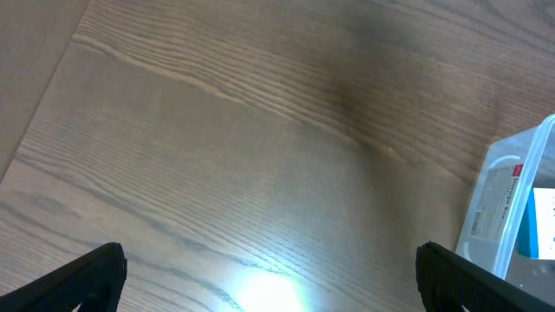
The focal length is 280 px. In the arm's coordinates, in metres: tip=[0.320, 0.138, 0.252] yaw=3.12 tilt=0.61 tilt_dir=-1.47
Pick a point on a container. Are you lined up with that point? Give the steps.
Container: at (520, 204)
Going straight down, the gripper lands at: (295, 215)
Gap right in the image ≈ 0.214 m
Gap up in the image ≈ 0.016 m
Image right, in the arm's axes = (cos(yaw), sin(yaw)) = (cos(3.12), sin(3.12)) = (-1.000, 0.022)
Image up, in the arm's axes = (-sin(yaw), cos(yaw)) = (-0.022, -1.000)
Move = gap right × image right + gap up × image up = 0.214 × (-1.000, 0.022) + 0.016 × (-0.022, -1.000) = (-0.214, -0.011) m
Target = tip + move = (0.320, 0.138) + (-0.214, -0.011) = (0.106, 0.127) m
Length of the move = √((-0.214)² + (-0.011)²) = 0.214 m
Lined up (within 0.02 m)? 0.214 ≥ 0.02, so no
